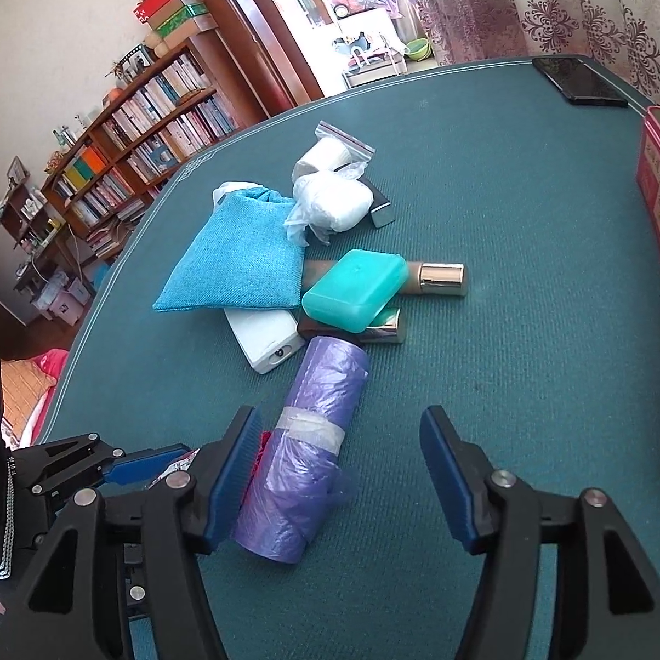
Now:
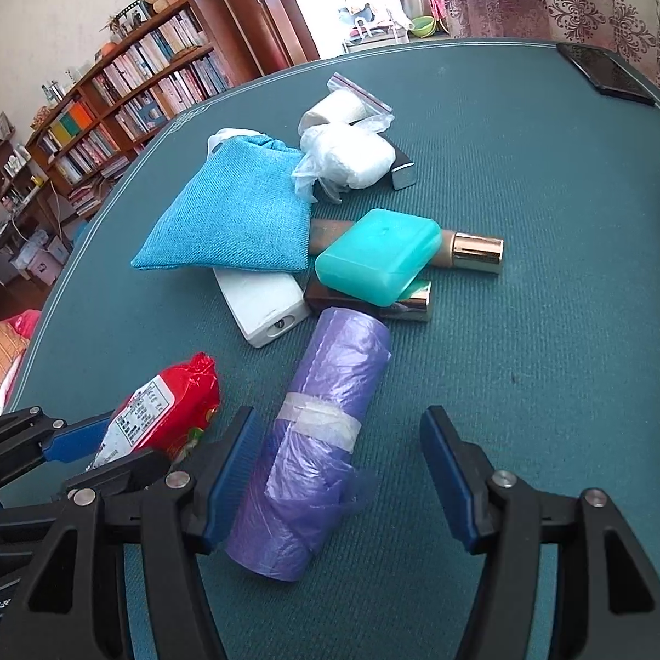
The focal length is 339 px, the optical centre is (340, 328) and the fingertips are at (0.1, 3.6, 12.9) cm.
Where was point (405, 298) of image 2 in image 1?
[381, 324]
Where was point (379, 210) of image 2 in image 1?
[356, 250]
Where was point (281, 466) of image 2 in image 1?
[277, 465]
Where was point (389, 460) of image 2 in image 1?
[370, 461]
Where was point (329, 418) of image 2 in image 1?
[315, 426]
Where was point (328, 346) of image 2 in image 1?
[313, 368]
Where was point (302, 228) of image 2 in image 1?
[295, 270]
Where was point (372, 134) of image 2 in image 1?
[351, 180]
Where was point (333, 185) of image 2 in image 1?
[322, 229]
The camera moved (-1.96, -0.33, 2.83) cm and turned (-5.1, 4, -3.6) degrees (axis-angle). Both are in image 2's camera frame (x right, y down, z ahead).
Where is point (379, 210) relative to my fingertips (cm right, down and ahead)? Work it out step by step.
Match in image 1: (356, 250)
Lens distortion: small
With the camera's turn undone = (356, 250) rotated by (5.1, -4, 3.6) degrees = (338, 218)
Parallax in x = 338 - 379 = -41 px
Pixels from centre = 338 - 340 = -2 px
Depth = (focal length * move right - pixels from centre * move ahead) / parallax = (339 * (-1.96) - (-2) * 2.83) / (-41) = (-664.44 - (-5.66)) / (-41) = -658.78 / (-41) = 16.1 cm
Right of the camera ~ 2.0 cm
Down from the camera ~ -5.8 cm
Offset = (right, down, depth) - fingertips = (2.0, -5.8, 16.1) - (0.1, 3.6, 12.9) = (1.9, -9.4, 3.2) cm
If I closed now, would that point be between the fingertips? no
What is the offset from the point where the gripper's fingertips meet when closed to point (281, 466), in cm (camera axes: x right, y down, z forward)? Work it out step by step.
Match in image 1: (277, 465)
Lens distortion: small
With the camera's turn undone = (277, 465) rotated by (5.1, -4, 3.6) degrees = (247, 428)
Parallax in y = 428 - 466 = -38 px
Pixels from centre = 428 - 328 = 100 px
Depth = (focal length * move down - pixels from centre * move ahead) / parallax = (339 * (-0.33) - 100 * 2.83) / (-38) = (-111.87 - 283) / (-38) = -394.87 / (-38) = 10.4 cm
Right of the camera ~ -1.9 cm
Down from the camera ~ 4.6 cm
Offset = (right, down, depth) - fingertips = (-1.9, 4.6, 10.4) - (0.1, 3.6, 12.9) = (-2.0, 1.0, -2.5) cm
If I closed now, would that point be between the fingertips? maybe
